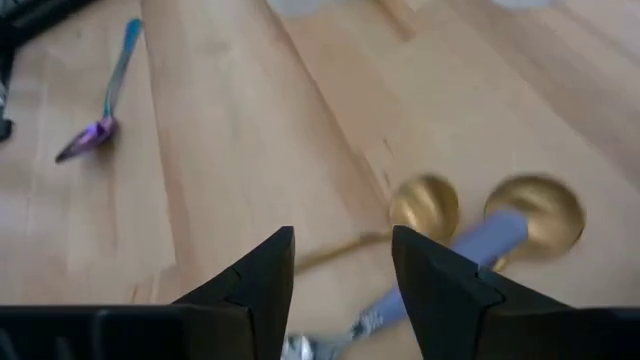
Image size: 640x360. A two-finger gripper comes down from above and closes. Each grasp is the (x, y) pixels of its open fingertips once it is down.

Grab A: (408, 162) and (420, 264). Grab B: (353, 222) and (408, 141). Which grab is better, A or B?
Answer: A

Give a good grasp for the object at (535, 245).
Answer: [[442, 281], [526, 150]]

